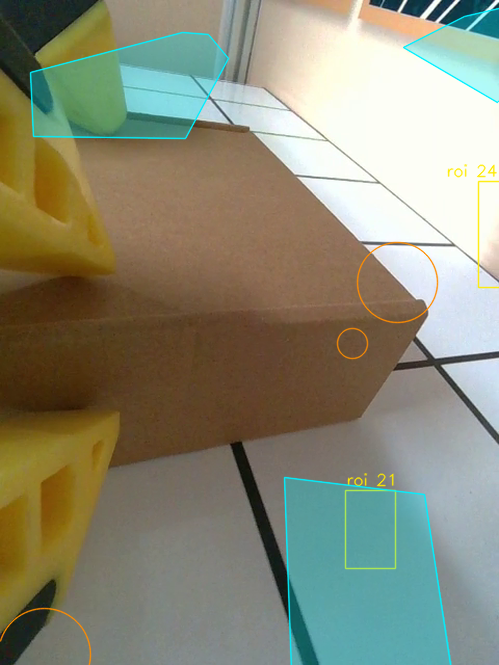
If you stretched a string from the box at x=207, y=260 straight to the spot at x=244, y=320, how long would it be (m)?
0.024 meters
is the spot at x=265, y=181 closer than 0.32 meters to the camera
yes
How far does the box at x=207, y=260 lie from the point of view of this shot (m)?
0.109 meters
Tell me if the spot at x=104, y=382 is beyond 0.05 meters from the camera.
yes
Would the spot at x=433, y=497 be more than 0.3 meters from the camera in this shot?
no
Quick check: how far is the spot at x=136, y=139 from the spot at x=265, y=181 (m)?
0.057 meters
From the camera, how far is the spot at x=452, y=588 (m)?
0.109 meters
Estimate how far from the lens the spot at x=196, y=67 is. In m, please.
0.598 meters
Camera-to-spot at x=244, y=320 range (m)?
0.094 meters
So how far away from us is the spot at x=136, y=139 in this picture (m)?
0.170 meters
